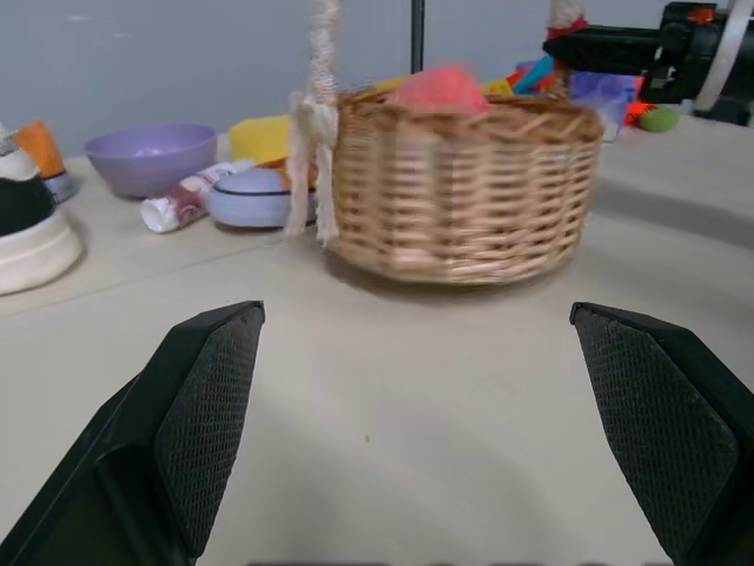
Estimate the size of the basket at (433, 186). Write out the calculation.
Actual size ~ 15.0 cm
Opposite edges: (333, 185), (591, 188)
Apparent size = sqrt((591 - 333)**2 + (188 - 185)**2) = 258 px
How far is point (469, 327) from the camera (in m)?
0.283
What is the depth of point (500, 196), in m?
0.239
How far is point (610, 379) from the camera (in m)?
0.087
